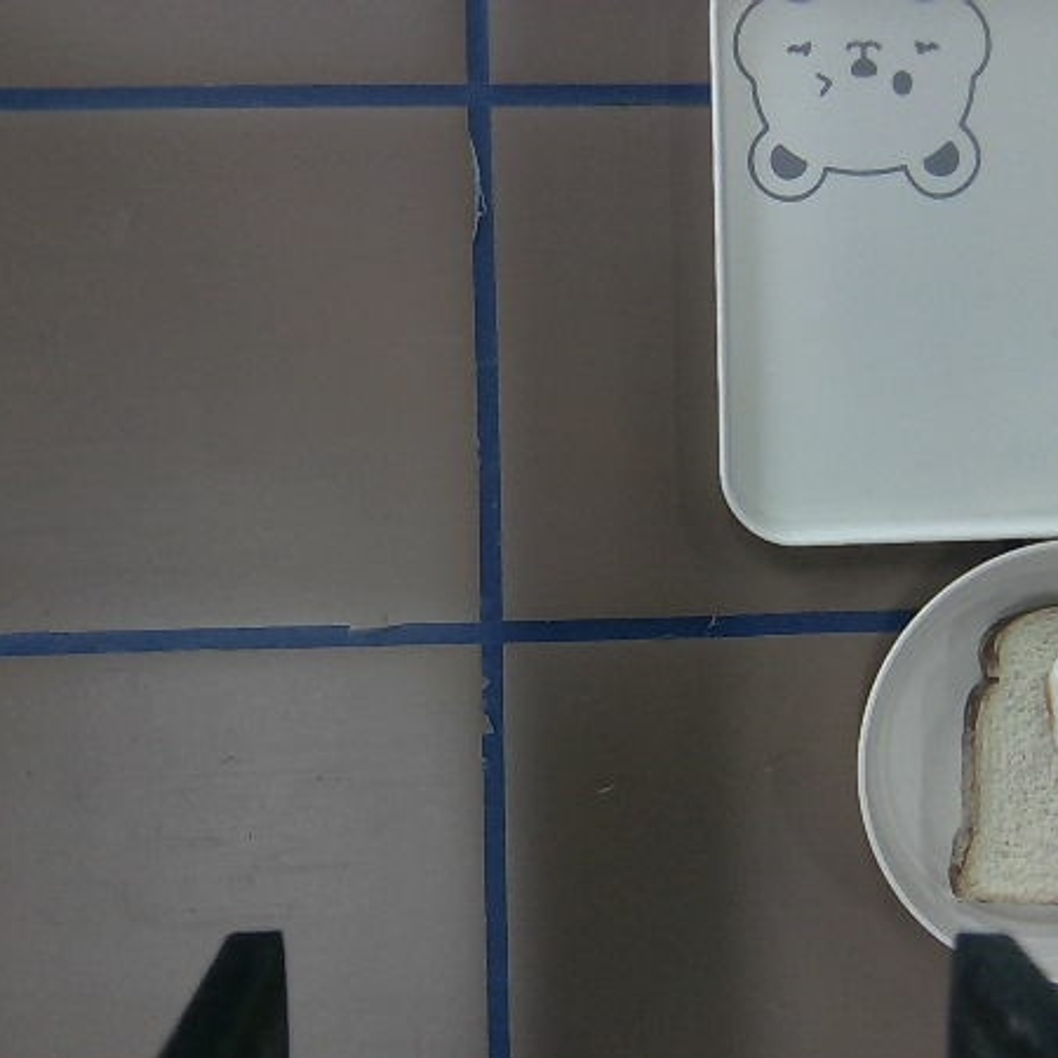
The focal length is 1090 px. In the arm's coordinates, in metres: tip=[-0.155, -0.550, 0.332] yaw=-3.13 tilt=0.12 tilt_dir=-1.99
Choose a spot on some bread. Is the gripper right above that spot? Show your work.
Bread: pixel (1040, 840)
Going straight down, the gripper lands at: (525, 690)
Offset right in the image ≈ 0.228 m
Offset up in the image ≈ -0.072 m
Image right, in the arm's axes = (cos(yaw), sin(yaw)) = (cos(-3.13), sin(-3.13)) = (-1.000, -0.012)
Image up, in the arm's axes = (-sin(yaw), cos(yaw)) = (0.012, -1.000)
Move = offset right · image right + offset up · image up = 0.228 · (-1.000, -0.012) + (-0.072) · (0.012, -1.000) = (-0.229, 0.069) m
New position = tip + move = (-0.155, -0.550) + (-0.229, 0.069) = (-0.384, -0.481) m
Distance to move = √((-0.229)² + 0.069²) = 0.239 m
Lined up (within 0.02 m)? 0.239 ≥ 0.02, so no
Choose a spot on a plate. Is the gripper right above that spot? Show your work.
Plate: pixel (929, 671)
Going straight down, the gripper lands at: (525, 690)
Offset right in the image ≈ 0.185 m
Offset up in the image ≈ 0.004 m
Image right, in the arm's axes = (cos(yaw), sin(yaw)) = (cos(-3.13), sin(-3.13)) = (-1.000, -0.012)
Image up, in the arm's axes = (-sin(yaw), cos(yaw)) = (0.012, -1.000)
Move = offset right · image right + offset up · image up = 0.185 · (-1.000, -0.012) + 0.004 · (0.012, -1.000) = (-0.185, -0.006) m
New position = tip + move = (-0.155, -0.550) + (-0.185, -0.006) = (-0.340, -0.556) m
Distance to move = √((-0.185)² + (-0.006)²) = 0.185 m
Lined up (within 0.02 m)? 0.185 ≥ 0.02, so no
